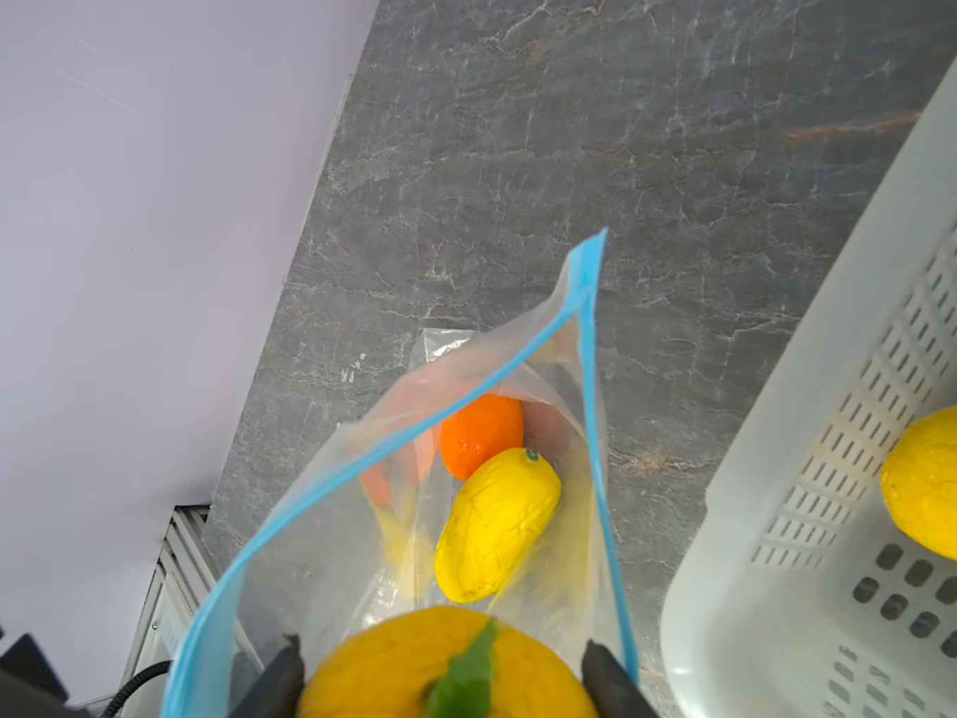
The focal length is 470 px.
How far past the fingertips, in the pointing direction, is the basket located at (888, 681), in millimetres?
Around 51 mm forward.
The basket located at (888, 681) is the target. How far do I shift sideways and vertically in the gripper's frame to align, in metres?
Go 0.170 m right and 0.079 m down.
